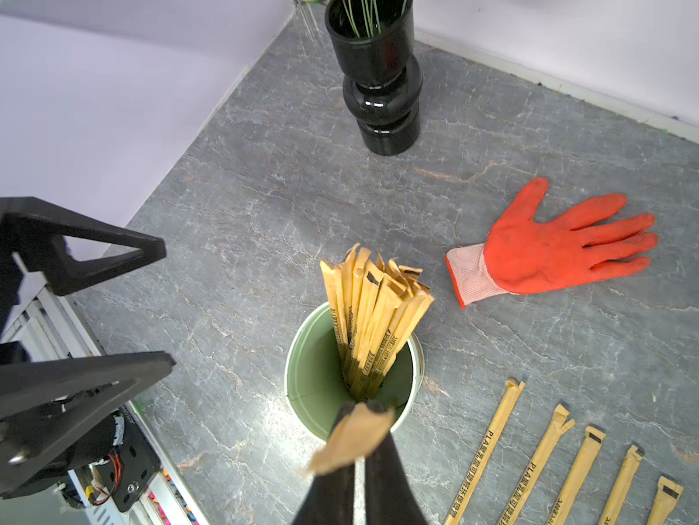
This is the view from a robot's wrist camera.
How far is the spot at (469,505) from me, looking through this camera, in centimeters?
approximately 31.2 centimeters
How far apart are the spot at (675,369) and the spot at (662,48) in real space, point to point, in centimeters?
approximately 32.1 centimeters
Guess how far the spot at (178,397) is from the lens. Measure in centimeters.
approximately 43.5 centimeters
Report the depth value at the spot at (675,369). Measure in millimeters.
approximately 294 millimeters
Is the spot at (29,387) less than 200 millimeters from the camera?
yes
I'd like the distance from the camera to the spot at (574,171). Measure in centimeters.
approximately 36.7 centimeters
